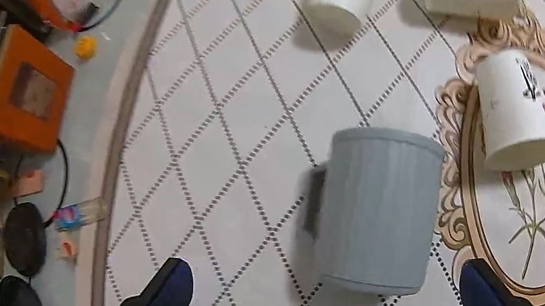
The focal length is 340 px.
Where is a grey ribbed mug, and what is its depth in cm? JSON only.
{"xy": [377, 211], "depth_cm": 20.4}
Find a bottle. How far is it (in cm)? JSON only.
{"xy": [89, 211], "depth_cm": 29.1}
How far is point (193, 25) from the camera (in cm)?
33.7
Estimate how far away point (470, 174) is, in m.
0.285
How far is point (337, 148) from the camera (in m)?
0.228
